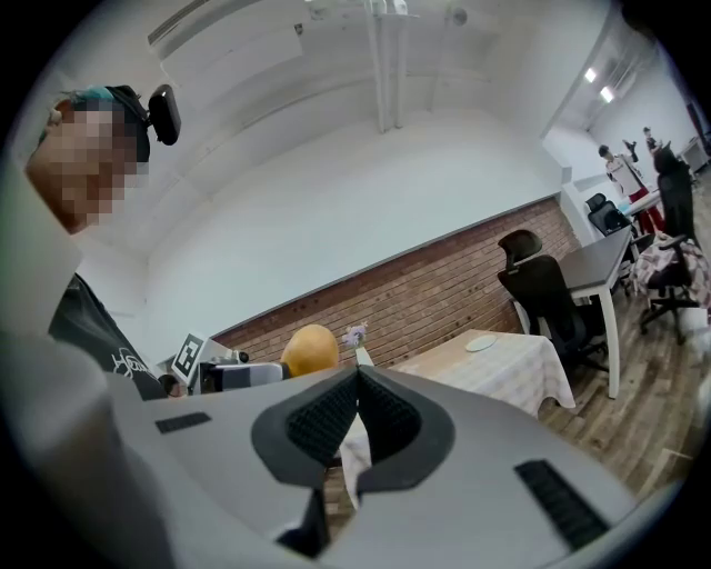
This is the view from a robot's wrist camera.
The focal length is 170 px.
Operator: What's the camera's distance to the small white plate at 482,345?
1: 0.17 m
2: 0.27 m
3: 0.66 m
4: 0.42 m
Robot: 3
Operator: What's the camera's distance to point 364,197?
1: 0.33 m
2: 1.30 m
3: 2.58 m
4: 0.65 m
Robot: 2
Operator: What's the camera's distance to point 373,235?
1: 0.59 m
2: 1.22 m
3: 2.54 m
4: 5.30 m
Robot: 2
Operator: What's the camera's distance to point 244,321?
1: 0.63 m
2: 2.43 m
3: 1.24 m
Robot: 3
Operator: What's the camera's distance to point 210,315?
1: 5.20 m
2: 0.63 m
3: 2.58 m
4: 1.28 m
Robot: 4
